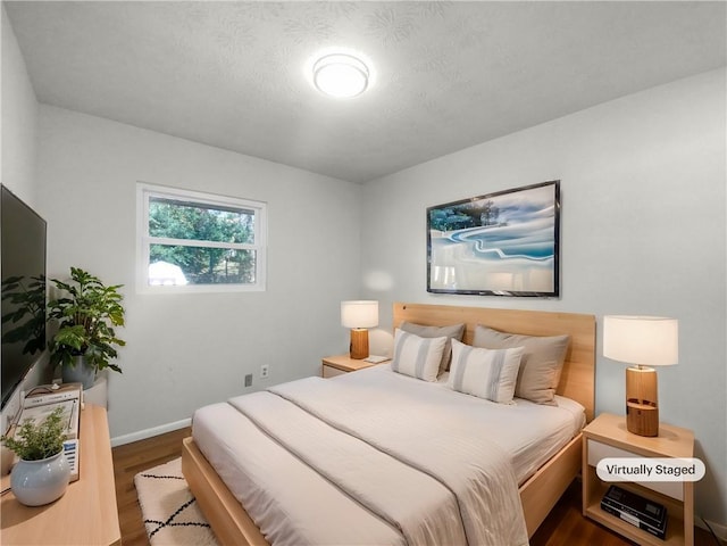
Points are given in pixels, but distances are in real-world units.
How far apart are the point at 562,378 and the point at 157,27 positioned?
3.24 m

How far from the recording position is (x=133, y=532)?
180 cm

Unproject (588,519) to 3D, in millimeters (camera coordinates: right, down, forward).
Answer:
(1281, 1397, 1929)

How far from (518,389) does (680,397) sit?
0.88m

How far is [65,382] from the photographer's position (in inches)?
89.1

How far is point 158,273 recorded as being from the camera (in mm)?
2955

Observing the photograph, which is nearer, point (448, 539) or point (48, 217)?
point (448, 539)

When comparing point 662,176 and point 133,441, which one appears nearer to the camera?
point 662,176

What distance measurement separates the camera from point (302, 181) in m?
3.79

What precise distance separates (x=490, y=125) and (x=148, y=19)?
7.50 ft

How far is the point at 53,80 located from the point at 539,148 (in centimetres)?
334

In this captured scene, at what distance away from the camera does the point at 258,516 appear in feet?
4.28

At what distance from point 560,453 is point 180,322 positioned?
118 inches

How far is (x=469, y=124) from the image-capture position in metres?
2.66

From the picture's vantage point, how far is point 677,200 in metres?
2.04

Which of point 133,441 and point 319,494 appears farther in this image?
point 133,441

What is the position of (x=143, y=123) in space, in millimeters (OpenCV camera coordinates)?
(-1740, -1183, 2688)

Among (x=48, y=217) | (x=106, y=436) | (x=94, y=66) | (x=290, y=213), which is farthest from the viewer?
(x=290, y=213)

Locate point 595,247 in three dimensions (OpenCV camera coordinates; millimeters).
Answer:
(1617, -178, 2363)

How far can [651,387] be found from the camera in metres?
1.87

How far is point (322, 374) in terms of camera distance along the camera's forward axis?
3.64 m

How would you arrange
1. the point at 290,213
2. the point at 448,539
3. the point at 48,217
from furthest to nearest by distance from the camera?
the point at 290,213, the point at 48,217, the point at 448,539

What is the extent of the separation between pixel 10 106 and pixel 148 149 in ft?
3.68
